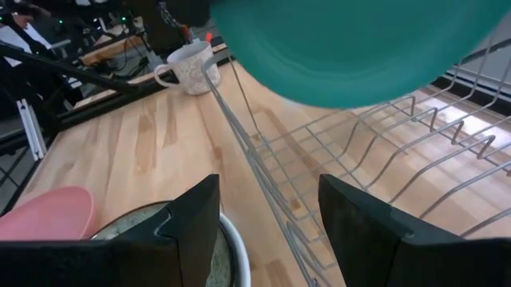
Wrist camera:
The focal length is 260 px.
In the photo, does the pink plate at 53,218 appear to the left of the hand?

Yes.

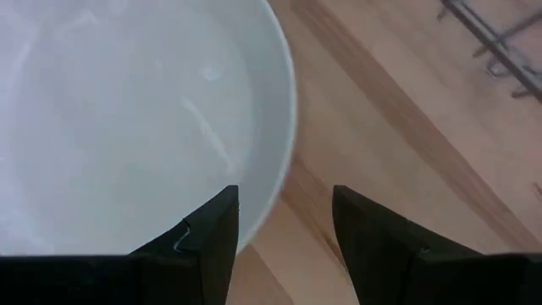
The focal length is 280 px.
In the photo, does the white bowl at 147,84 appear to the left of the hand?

Yes.

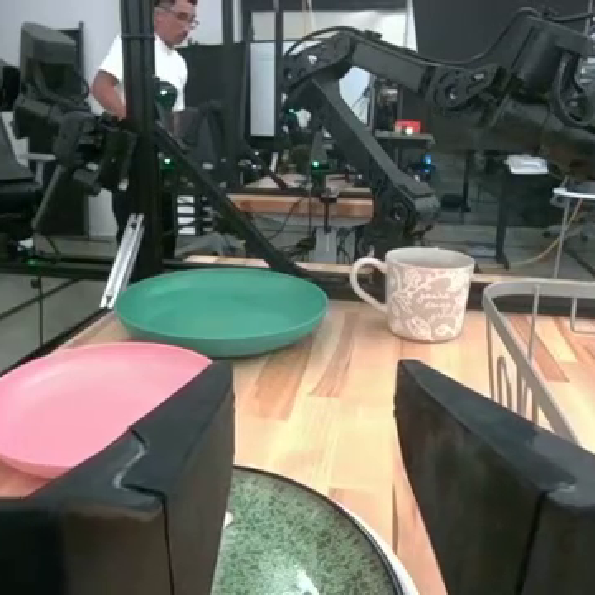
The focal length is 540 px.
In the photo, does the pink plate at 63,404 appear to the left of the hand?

Yes.

